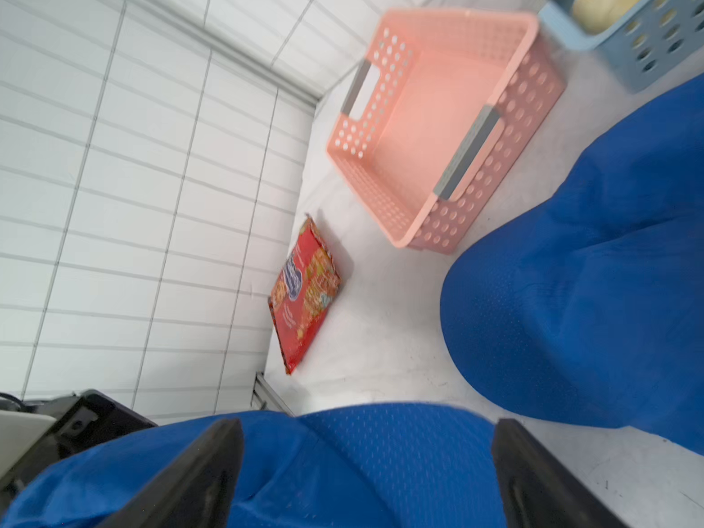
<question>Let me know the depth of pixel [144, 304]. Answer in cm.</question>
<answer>Looks like 67.1 cm.</answer>
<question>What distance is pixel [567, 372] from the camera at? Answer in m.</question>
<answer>Roughly 0.201 m.</answer>
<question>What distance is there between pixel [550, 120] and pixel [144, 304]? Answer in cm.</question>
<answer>About 77.5 cm apart.</answer>
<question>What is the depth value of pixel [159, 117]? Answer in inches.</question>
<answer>Its depth is about 26.9 in.</answer>
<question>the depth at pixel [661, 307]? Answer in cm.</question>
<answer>Roughly 13.4 cm from the viewpoint.</answer>
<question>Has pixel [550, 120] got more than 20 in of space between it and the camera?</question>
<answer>No</answer>
